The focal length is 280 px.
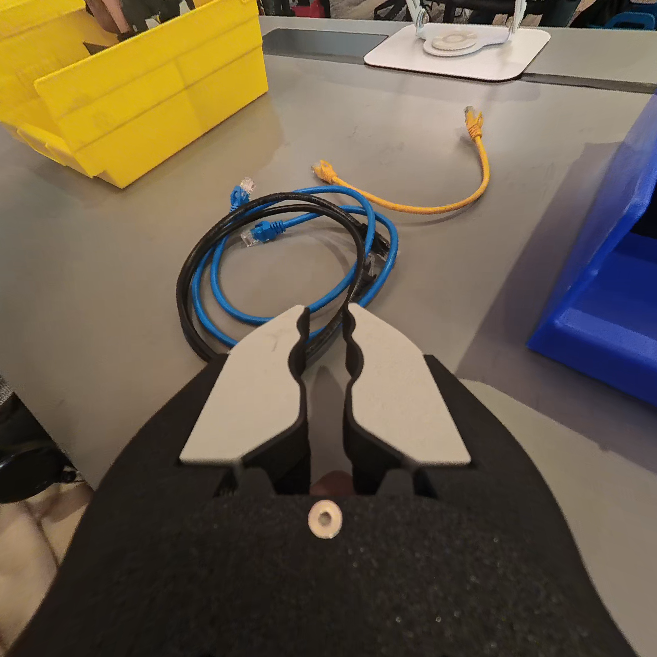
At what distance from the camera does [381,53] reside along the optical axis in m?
0.426

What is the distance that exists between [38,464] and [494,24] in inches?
101.68

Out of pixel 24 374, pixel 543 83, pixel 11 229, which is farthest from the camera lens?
pixel 543 83

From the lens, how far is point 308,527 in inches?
1.90

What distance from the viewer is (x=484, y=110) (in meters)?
0.320

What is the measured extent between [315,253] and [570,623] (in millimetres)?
232

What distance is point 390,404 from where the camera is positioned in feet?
0.250

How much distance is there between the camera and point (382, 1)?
271.8cm

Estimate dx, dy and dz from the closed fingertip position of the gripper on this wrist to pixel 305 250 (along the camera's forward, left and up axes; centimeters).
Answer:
(9.9, 2.0, 5.9)

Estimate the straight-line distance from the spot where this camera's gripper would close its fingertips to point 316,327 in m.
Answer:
0.061

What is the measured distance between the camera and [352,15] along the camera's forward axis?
8.533ft

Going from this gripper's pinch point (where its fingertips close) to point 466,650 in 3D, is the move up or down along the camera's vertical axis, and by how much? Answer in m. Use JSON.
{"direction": "down", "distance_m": 0.053}

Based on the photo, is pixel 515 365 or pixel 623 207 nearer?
pixel 623 207

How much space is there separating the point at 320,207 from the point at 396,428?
0.671 feet

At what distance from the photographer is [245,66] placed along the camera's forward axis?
0.364 m

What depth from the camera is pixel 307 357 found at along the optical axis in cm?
17.6

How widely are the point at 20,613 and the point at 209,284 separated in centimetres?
23.2

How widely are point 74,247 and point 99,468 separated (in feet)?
0.769

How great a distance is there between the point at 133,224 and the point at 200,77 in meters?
0.200

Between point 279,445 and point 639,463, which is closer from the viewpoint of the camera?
point 279,445

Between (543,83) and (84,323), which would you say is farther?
(543,83)

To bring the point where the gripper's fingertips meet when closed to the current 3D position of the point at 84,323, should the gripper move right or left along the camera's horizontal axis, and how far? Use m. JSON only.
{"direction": "left", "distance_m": 0.202}

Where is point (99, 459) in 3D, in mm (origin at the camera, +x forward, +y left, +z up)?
(172, 143, -82)

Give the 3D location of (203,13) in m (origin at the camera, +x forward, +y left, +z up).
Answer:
(0.297, 0.134, 0.340)

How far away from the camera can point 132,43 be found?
0.867 ft

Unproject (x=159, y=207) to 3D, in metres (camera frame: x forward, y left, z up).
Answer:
(0.300, 0.184, 0.132)

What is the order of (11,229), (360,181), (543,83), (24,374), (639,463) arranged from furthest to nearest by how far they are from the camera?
(543,83)
(11,229)
(360,181)
(24,374)
(639,463)
